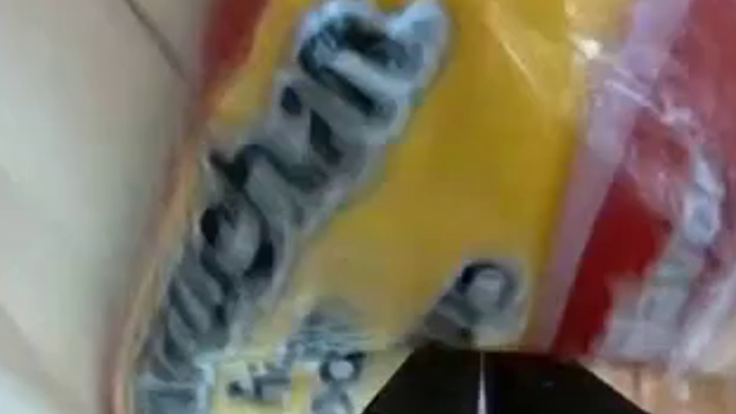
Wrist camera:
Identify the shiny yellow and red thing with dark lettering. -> A plastic packet.
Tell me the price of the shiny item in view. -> Can't tell from the photo.
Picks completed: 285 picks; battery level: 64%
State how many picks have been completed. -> 285 picks have been completed.
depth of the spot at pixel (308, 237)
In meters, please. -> 0.105 m
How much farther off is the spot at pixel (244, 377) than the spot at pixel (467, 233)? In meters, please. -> 0.032 m
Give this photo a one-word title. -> Packaging
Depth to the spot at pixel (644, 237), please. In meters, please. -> 0.097 m
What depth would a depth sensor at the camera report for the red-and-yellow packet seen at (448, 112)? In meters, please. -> 0.089 m
